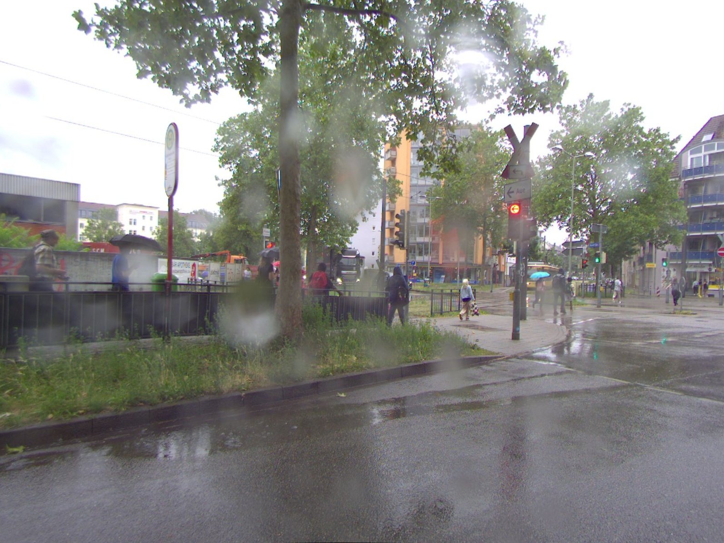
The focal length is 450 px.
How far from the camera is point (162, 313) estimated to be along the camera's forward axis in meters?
7.29

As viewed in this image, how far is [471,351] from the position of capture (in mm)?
8102

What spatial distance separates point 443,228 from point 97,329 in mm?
52533

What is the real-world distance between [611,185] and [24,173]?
3985 cm

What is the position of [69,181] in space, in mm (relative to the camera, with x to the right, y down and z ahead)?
(-13557, -4021, 20129)

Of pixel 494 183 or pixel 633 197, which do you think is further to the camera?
pixel 633 197

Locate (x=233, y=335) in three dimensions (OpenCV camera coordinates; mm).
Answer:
(-1848, 878, 6329)

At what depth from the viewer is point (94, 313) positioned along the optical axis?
6.47 m

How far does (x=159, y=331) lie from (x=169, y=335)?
3.44 feet

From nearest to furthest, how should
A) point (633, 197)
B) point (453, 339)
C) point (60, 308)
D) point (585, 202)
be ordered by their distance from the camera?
point (60, 308)
point (453, 339)
point (633, 197)
point (585, 202)

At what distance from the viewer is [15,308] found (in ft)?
19.0

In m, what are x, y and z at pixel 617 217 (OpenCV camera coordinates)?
(19.24, -3.92, 34.37)

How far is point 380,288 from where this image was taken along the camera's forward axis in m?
11.2

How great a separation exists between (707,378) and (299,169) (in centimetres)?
3412

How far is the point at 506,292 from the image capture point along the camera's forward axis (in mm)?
10918

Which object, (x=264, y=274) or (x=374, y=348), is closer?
(x=374, y=348)

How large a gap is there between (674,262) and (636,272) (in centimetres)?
2117

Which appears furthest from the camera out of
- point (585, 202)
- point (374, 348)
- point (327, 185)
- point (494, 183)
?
point (585, 202)

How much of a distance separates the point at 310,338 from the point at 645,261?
5480 cm

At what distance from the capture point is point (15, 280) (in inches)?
229

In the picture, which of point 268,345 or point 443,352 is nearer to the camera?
point 268,345

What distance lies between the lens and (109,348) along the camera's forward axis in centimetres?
543

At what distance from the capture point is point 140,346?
6531mm
